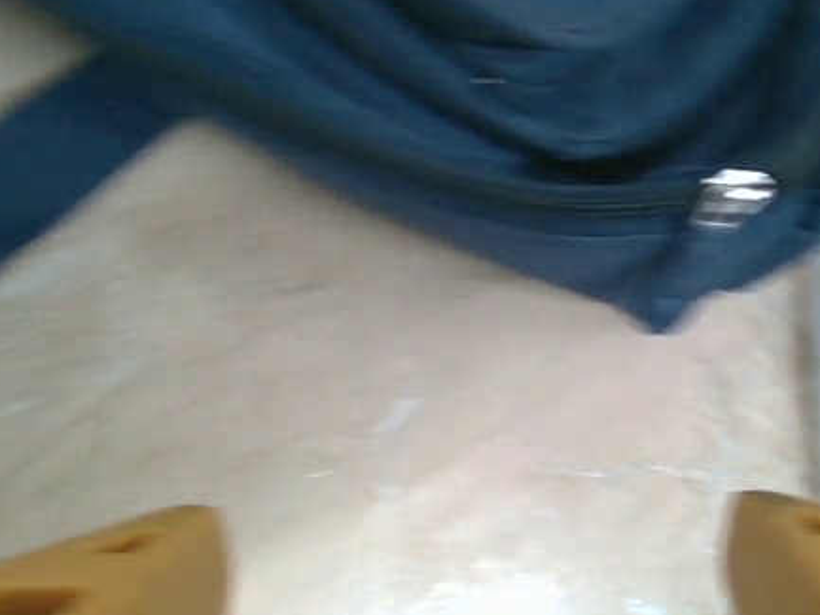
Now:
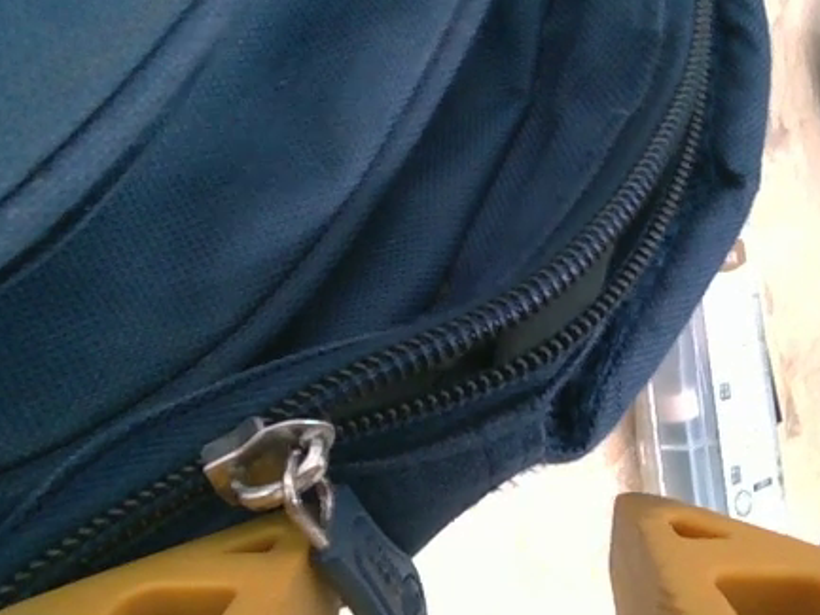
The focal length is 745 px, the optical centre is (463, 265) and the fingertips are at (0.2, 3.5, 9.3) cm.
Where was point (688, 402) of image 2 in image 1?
out of view
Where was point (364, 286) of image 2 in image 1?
[696, 136]
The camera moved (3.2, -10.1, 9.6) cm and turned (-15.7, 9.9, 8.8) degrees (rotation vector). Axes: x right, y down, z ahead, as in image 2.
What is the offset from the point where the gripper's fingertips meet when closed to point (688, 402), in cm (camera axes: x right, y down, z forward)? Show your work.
Same point in image 1: out of view, so can't triangulate
Estimated depth ≈ 19.2 cm
Right of the camera = (x - centre x) * depth / focal length = (688 - 463) * 19.2 / 745 = 5.8 cm
Down from the camera = (y - centre y) * depth / focal length = (402 - 265) * 19.2 / 745 = 3.5 cm
Offset = (right, down, depth) - fingertips = (5.8, 3.5, 19.2) - (0.2, 3.5, 9.3) = (5.6, 0.0, 9.9) cm
If I closed now, would that point be between the fingertips? no
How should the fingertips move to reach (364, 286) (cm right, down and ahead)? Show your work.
Same point in image 1: (696, 136)
Lens distortion: small
Without the rotation = (696, 136) rotated by (15.7, -9.9, -8.8) degrees = (536, -108)
Shift in y = -108 - 286 = -394 px
Pixels from centre = -108 - 265 = -373 px
Depth = (focal length * move down - pixels from centre * move ahead) / shift = (745 * (-10.1) - (-373) * 9.6) / (-394) = (-7524.5 - (-3580.8)) / (-394) = -3943.7 / (-394) = 10.0 cm
Right of the camera = (x - centre x) * depth / focal length = (364 - 463) * 10.0 / 745 = -1.3 cm
Down from the camera = (y - centre y) * depth / focal length = (286 - 265) * 10.0 / 745 = 0.3 cm
Offset = (right, down, depth) - fingertips = (-1.3, 0.3, 10.0) - (0.2, 3.5, 9.3) = (-1.5, -3.2, 0.7) cm
If I closed now, would that point be between the fingertips? no
